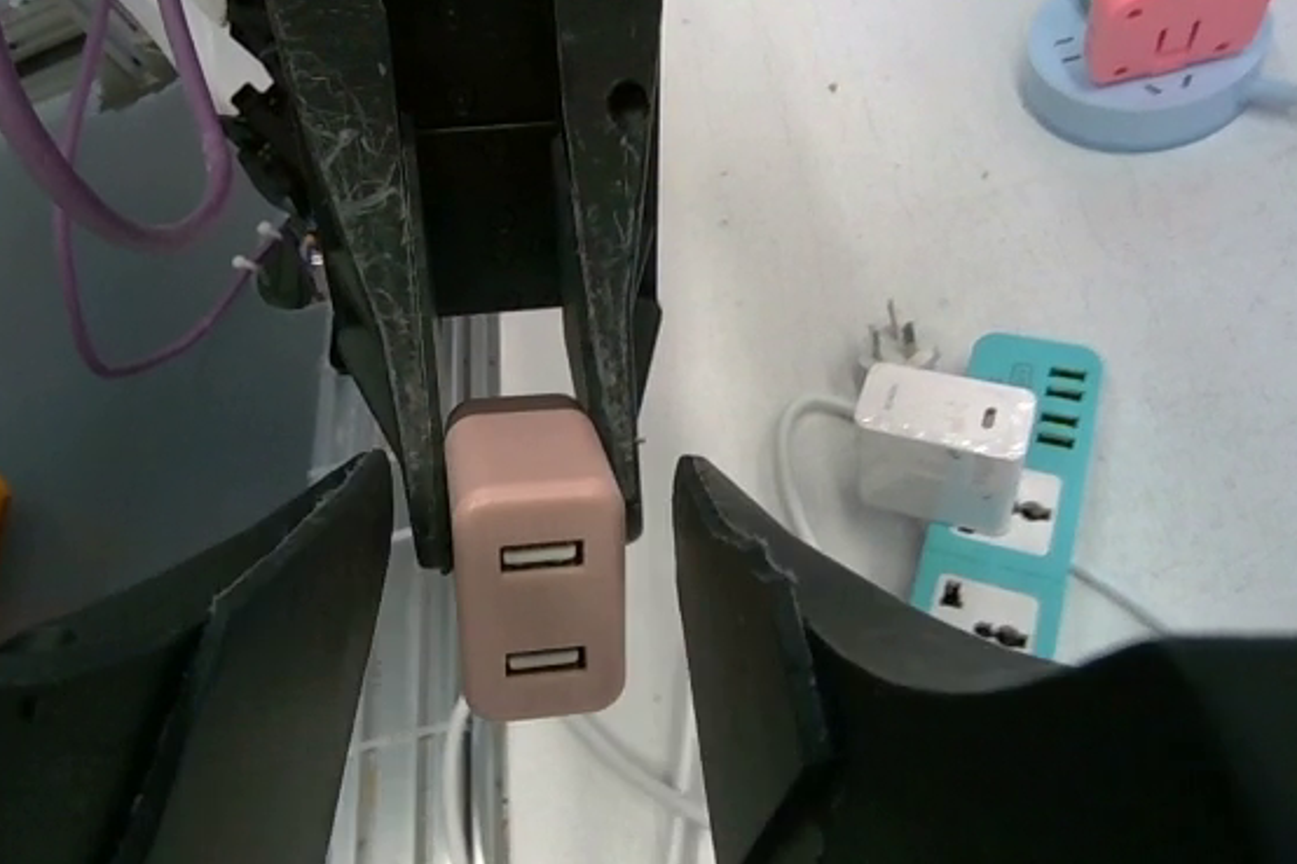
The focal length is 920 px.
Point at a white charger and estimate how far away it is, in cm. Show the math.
Location: (946, 439)
Edges: (860, 431), (1023, 464)
Apparent size = √((1023 - 860)² + (464 - 431)²) = 166 px
Real size ≈ 5.1 cm
Distance = focal length · real size / apparent size = 920 · 5.1 / 166 = 28.3 cm
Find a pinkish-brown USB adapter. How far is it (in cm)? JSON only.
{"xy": [534, 497], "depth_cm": 13.3}
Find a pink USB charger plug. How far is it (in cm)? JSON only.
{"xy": [1174, 12], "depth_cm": 38.0}
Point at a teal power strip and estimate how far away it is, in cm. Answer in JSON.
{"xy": [998, 586], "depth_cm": 32.4}
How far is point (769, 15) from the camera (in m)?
0.569
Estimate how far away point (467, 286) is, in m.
0.221
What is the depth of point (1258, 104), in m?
0.423
